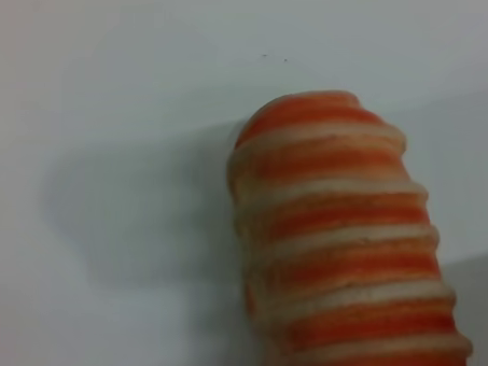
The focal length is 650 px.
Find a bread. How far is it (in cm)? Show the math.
Pixel: (350, 301)
Edge pixels: (248, 307), (439, 267)
Size in the image = √((439 − 248)² + (307 − 267)²) = 195 px
Real size ≈ 5.8 cm
Depth = focal length × real size / size in the image = 650 × 5.8 / 195 = 19.3 cm
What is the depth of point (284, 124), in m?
0.207
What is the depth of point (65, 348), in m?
0.214
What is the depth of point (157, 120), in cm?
24.5
